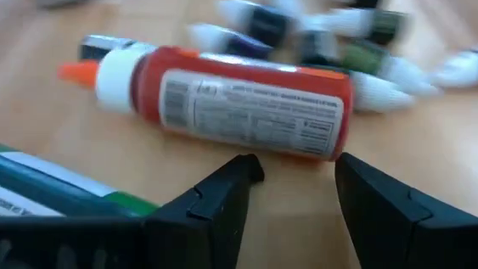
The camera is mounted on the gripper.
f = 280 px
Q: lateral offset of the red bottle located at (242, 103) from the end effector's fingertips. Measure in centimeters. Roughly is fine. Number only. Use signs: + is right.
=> -2
